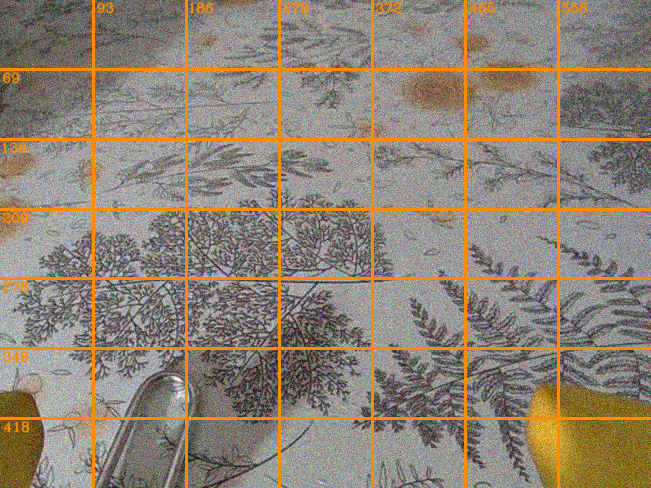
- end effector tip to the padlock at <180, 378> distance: 91 millimeters
